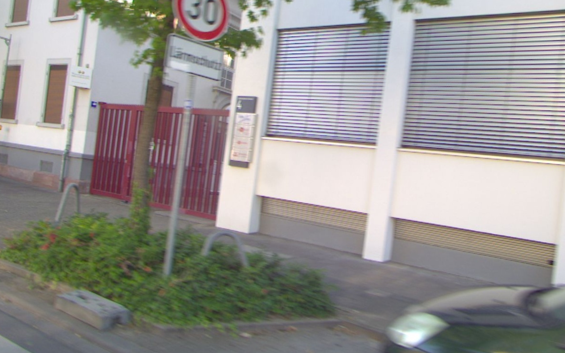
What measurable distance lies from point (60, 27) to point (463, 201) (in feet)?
44.2

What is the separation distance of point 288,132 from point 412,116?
9.05ft

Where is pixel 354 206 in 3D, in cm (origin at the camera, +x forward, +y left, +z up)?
(889, -139, -55)

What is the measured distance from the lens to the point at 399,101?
837cm

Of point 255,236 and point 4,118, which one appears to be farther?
point 4,118

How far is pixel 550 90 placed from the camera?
7033 mm

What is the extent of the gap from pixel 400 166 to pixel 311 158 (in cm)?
194

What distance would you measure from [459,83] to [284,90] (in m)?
3.76

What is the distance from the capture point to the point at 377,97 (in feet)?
29.0

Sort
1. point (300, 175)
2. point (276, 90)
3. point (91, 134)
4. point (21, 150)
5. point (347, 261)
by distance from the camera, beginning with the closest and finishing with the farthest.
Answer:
point (347, 261) < point (300, 175) < point (276, 90) < point (91, 134) < point (21, 150)

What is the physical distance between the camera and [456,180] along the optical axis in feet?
25.5

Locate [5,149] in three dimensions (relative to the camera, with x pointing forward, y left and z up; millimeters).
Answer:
(17005, 9368, 884)

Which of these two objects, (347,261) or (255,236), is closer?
(347,261)

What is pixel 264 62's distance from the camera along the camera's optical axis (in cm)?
1036

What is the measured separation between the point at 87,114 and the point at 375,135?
9.23 metres

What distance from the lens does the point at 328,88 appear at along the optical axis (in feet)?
31.1

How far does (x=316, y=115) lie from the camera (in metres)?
9.63

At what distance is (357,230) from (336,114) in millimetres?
2240

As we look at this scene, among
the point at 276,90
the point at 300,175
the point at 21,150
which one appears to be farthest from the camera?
the point at 21,150

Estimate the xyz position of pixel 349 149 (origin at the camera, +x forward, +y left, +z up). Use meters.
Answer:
(9.04, -1.32, 0.50)

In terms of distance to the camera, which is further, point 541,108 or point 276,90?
point 276,90

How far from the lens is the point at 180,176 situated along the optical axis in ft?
39.8

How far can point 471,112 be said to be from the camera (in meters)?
7.77
